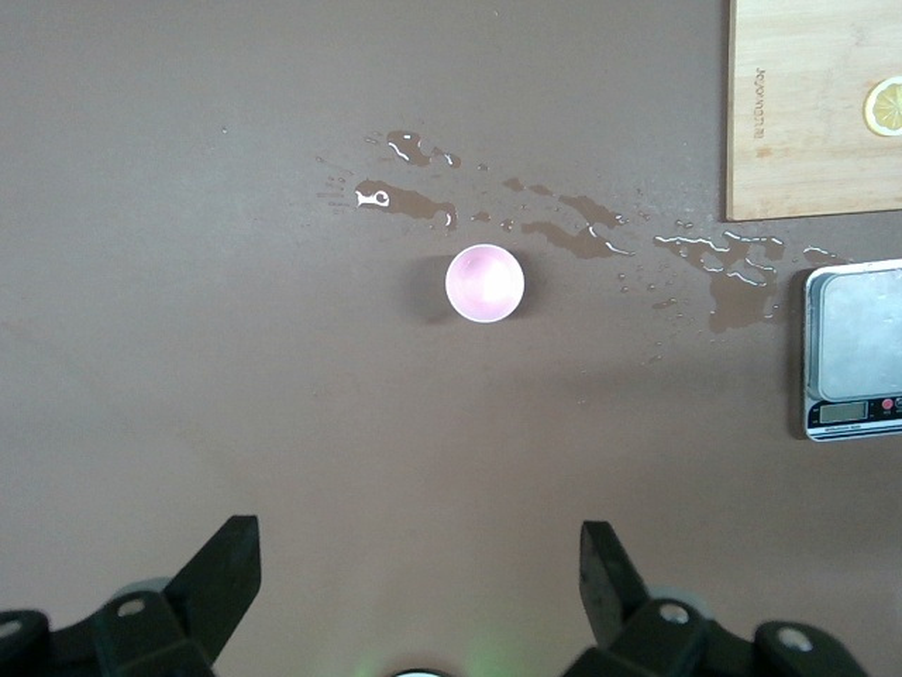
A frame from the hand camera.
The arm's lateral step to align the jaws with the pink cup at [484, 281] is 40 mm to the right.
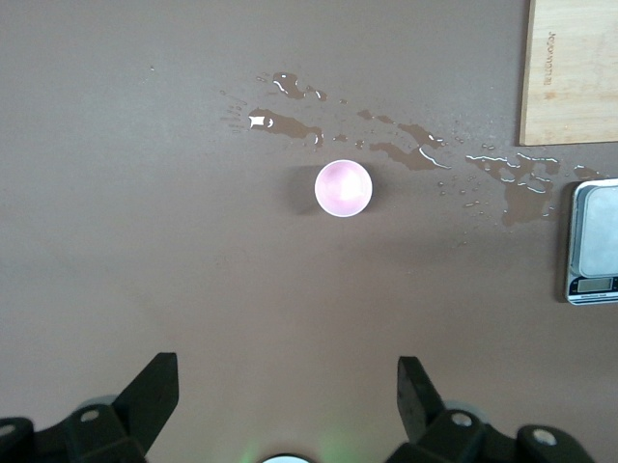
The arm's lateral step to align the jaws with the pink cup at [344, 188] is 56 mm to the right.
